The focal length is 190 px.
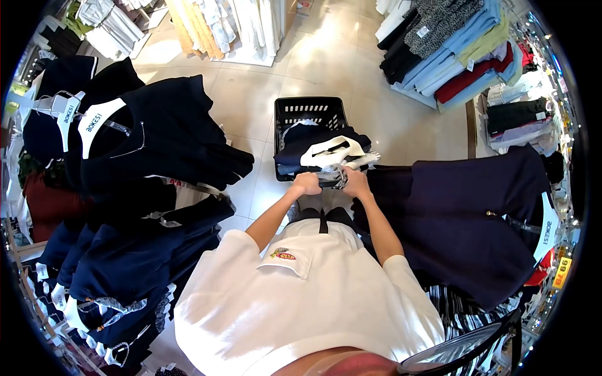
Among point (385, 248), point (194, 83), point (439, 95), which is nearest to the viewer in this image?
point (194, 83)

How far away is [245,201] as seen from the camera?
1.42 meters

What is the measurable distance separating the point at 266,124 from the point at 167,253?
1163 mm

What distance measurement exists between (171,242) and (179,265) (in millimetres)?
275

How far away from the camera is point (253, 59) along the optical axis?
1.41 m

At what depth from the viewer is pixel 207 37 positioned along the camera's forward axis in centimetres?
110.3

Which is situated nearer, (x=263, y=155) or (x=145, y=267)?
(x=145, y=267)

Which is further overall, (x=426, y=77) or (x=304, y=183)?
(x=426, y=77)

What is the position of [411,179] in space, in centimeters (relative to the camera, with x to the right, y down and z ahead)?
(50.4, 1.2, 69.8)

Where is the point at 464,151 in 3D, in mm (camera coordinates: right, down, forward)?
(2000, -294, 1527)

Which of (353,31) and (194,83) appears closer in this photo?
(194,83)

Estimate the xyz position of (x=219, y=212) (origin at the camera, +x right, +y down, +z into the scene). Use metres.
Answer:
(-0.468, 0.235, 1.188)

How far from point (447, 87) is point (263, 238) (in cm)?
189.5

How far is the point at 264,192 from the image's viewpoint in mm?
1365

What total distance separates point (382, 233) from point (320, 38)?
180.6 cm

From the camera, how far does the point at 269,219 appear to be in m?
0.47

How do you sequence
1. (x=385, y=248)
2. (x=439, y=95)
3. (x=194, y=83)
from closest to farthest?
(x=194, y=83)
(x=385, y=248)
(x=439, y=95)

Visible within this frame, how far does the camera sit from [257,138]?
4.735 ft

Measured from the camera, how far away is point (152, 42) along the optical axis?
1460 millimetres

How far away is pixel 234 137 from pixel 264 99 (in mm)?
395

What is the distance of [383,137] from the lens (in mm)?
1544

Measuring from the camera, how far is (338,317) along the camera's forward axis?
0.605 ft

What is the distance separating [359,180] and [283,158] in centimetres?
32.1
